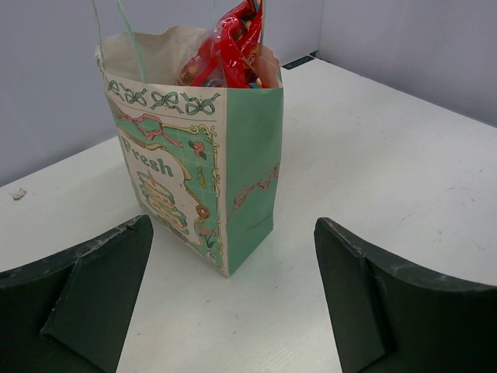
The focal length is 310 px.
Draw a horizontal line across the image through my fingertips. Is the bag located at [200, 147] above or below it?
Above

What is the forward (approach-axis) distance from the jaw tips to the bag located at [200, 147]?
About 13.3 centimeters

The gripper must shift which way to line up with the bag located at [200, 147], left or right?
Left

